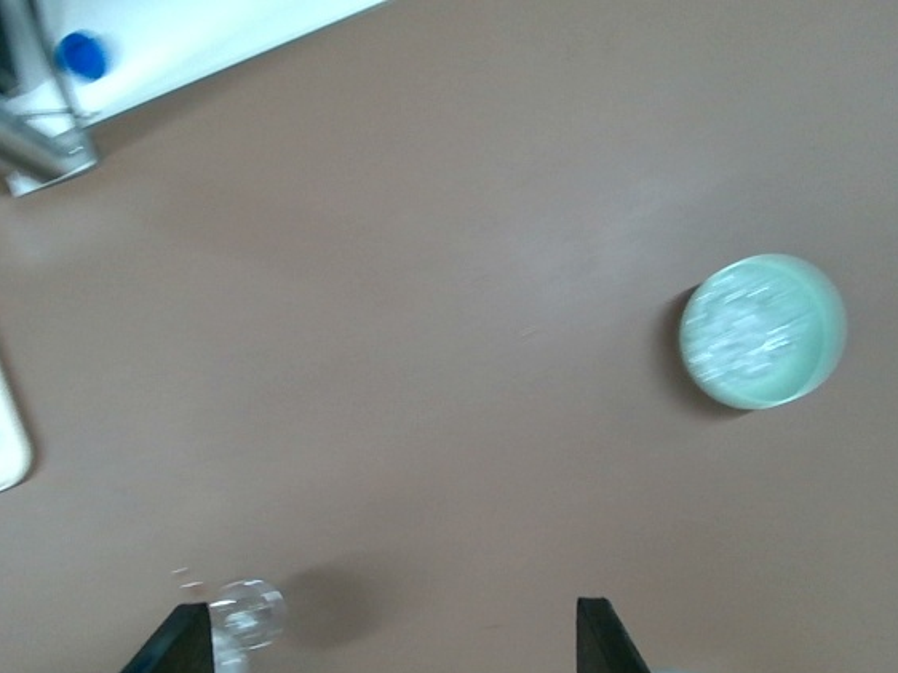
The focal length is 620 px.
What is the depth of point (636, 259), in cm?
60.5
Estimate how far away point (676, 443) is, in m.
0.608
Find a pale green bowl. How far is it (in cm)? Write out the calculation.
Pixel: (761, 334)
Edge pixels: (730, 265), (796, 398)
Apparent size = sqrt((796 - 730)**2 + (398 - 265)**2) = 148 px
Actual size ~ 13.5 cm
Depth = focal length * actual size / apparent size = 620 * 13.5 / 148 = 56.6 cm
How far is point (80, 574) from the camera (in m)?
0.626
